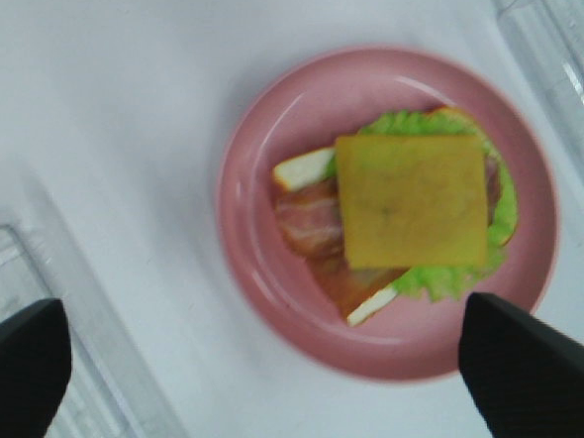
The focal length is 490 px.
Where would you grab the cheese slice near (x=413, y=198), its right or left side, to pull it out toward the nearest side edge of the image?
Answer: right
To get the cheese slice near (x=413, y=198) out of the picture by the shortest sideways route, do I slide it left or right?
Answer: right
